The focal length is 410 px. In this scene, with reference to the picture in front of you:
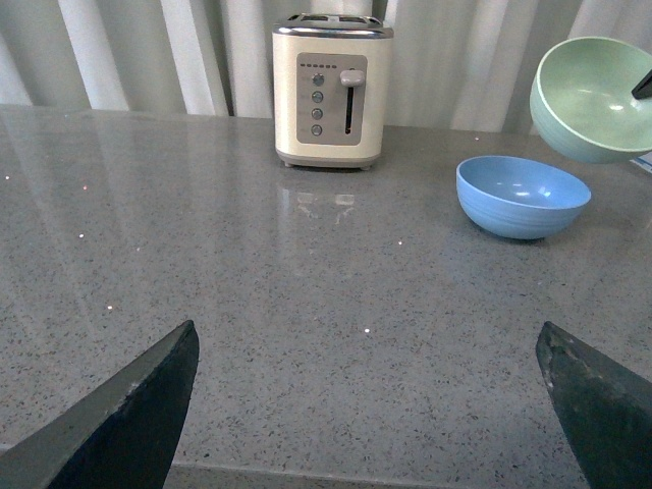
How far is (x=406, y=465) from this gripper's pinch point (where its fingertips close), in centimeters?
15.9

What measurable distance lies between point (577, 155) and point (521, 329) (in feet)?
0.647

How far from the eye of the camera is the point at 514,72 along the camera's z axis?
28.46 inches

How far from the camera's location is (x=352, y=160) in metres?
0.551

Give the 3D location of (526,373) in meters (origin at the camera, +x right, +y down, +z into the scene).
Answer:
(0.139, 0.085, 0.279)

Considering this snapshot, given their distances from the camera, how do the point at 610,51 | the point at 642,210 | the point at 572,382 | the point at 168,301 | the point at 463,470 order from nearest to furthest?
the point at 572,382 → the point at 463,470 → the point at 168,301 → the point at 610,51 → the point at 642,210

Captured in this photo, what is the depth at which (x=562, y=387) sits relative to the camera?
0.090 metres

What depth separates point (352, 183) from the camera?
54.4cm

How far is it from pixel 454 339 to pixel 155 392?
26.5 cm

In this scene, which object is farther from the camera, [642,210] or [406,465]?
[642,210]

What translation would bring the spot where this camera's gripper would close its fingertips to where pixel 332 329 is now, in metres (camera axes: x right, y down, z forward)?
(-0.004, 0.039, 0.208)

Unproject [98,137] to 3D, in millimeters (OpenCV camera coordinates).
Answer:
(-383, -192, 680)

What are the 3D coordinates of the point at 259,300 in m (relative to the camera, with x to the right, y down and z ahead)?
(-0.055, 0.041, 0.336)

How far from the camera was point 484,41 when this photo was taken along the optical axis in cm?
68.6

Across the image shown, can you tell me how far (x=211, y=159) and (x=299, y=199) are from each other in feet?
0.620

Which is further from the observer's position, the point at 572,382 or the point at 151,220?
the point at 151,220

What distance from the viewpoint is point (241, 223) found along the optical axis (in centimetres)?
44.5

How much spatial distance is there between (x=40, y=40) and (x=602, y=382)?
40.08 inches

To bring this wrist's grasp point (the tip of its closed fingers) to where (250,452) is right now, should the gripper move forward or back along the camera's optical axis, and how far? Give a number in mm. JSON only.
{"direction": "forward", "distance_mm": 123}

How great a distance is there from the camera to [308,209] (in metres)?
0.479

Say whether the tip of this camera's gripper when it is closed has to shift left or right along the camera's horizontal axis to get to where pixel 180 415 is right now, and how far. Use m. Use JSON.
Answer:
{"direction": "left", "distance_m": 0.041}

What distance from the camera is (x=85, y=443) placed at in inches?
2.43

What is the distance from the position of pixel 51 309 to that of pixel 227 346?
15.0 cm

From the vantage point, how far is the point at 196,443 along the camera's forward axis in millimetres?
229

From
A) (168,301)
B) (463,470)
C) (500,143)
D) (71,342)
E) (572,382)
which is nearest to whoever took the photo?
(572,382)

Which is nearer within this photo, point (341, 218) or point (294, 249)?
point (294, 249)

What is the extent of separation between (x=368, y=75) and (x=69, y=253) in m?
0.380
